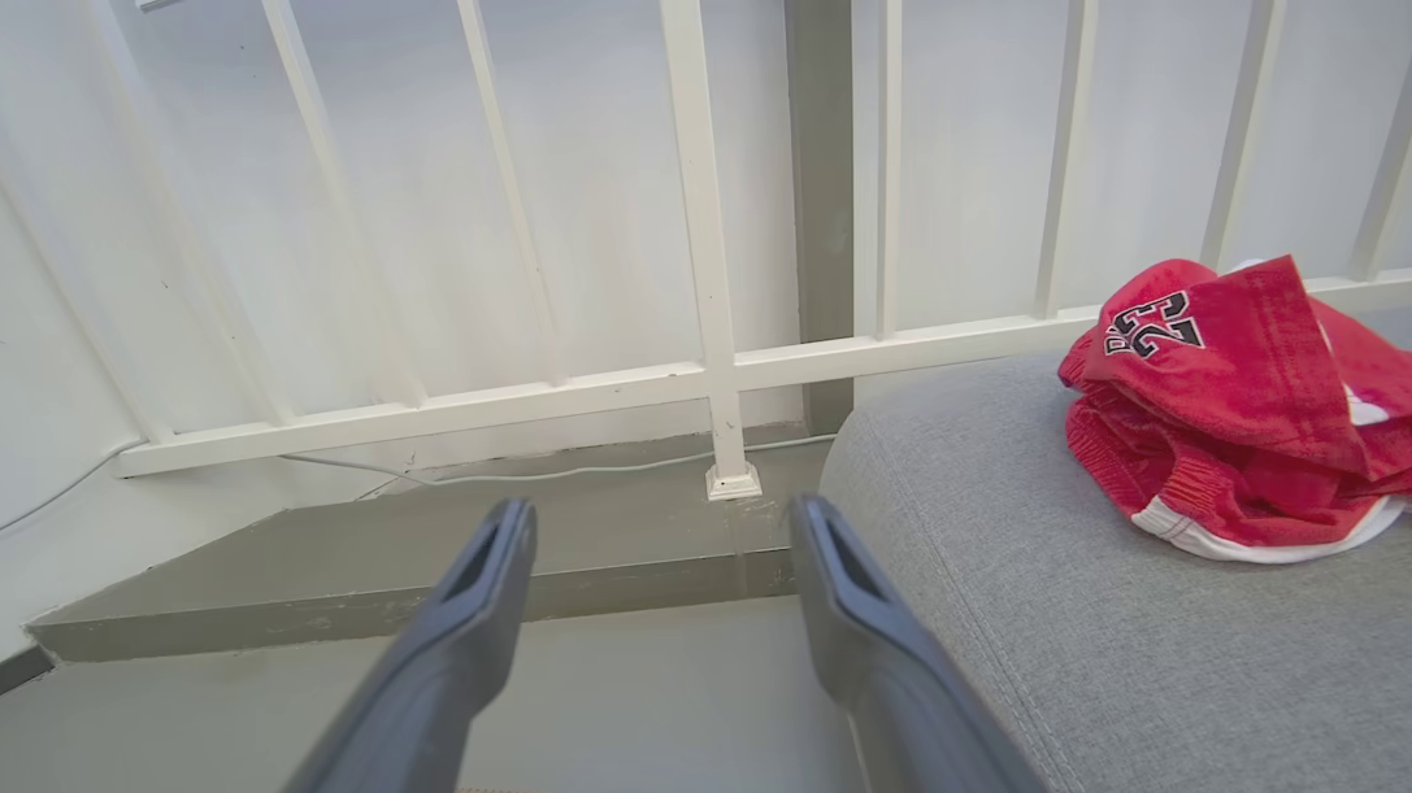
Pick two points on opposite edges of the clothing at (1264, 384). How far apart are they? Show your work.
Physical size ≈ 12.7 cm
Opposite edges: (1261, 264), (1269, 563)
Size in pixels = √((1269 − 1261)² + (563 − 264)²) = 299 px
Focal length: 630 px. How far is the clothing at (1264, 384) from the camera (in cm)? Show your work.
Depth = focal length × physical size ÷ size in pixels = 630 × 12.7 ÷ 299 = 26.8 cm
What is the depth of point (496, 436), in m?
1.116
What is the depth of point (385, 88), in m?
0.867
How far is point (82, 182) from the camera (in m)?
0.763
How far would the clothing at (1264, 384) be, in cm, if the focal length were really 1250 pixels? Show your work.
Depth = focal length × physical size ÷ size in pixels = 1250 × 12.7 ÷ 299 = 53.1 cm
